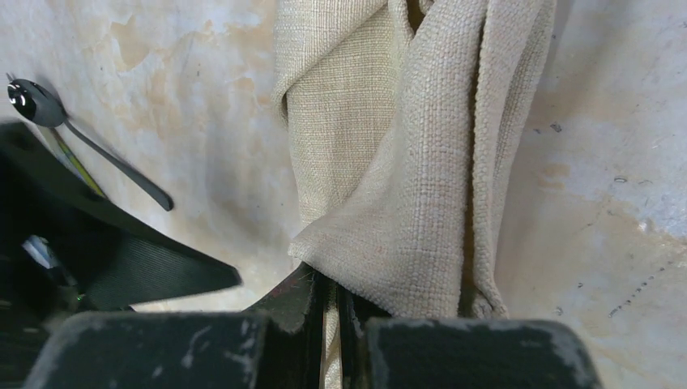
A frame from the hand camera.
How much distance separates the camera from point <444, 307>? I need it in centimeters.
9 centimeters
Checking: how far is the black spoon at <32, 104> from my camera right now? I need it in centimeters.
29 centimeters
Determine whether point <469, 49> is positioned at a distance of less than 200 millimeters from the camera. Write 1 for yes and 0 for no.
1
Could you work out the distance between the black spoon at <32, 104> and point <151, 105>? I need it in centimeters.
15 centimeters
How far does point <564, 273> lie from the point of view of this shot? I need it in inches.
4 inches
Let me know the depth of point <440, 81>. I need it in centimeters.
10 centimeters
